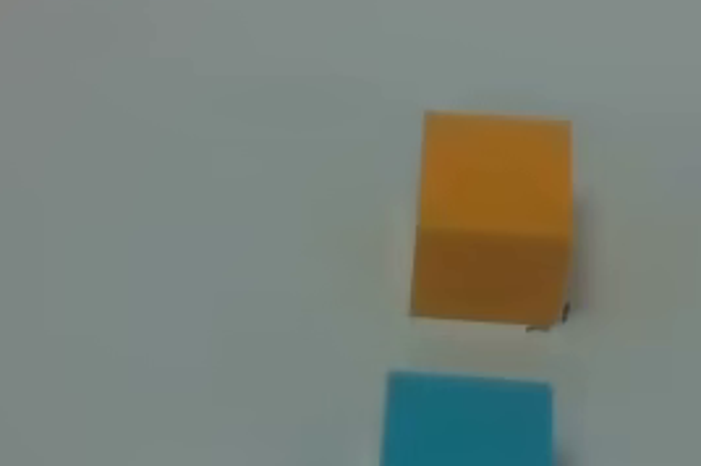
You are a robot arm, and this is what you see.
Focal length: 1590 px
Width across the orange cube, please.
4 cm
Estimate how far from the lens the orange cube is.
41 cm
